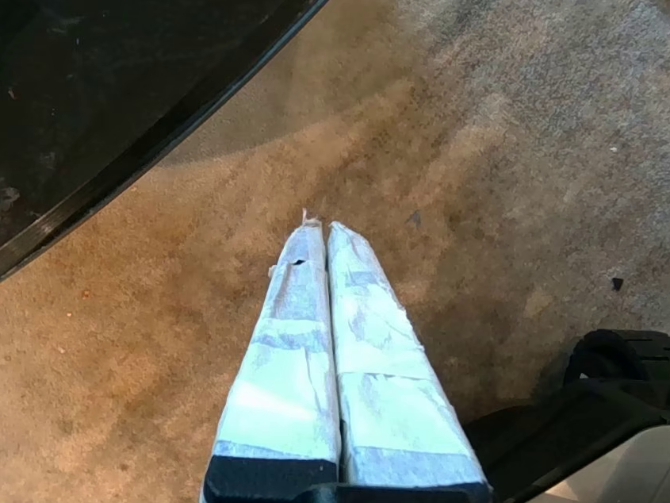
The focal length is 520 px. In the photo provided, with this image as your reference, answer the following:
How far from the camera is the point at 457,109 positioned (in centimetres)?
55.7

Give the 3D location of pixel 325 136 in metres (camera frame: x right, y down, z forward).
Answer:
(-0.012, -0.120, 0.549)

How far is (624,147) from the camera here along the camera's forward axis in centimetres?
57.7

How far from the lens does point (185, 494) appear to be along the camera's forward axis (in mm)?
583

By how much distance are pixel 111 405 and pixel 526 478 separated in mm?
438

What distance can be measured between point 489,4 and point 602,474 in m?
0.441

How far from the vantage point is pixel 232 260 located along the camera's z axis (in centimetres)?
55.6

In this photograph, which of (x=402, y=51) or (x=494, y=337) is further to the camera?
(x=494, y=337)

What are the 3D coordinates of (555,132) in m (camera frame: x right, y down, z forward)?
(0.227, -0.124, 0.568)

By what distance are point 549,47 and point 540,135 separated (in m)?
0.087

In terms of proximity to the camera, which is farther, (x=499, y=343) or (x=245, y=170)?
(x=499, y=343)

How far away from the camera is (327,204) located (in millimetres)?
558

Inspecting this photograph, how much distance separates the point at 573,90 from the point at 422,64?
0.159 meters

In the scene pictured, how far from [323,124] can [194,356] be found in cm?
29.2

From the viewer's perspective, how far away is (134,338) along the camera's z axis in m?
0.557

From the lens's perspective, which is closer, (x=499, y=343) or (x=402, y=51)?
(x=402, y=51)

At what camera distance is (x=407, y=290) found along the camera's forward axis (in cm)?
57.6

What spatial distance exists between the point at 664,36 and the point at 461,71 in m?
0.205

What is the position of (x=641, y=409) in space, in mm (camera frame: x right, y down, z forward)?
(204, 107, 365)

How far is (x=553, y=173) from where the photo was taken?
1.883 ft

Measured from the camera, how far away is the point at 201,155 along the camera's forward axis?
53.9 centimetres
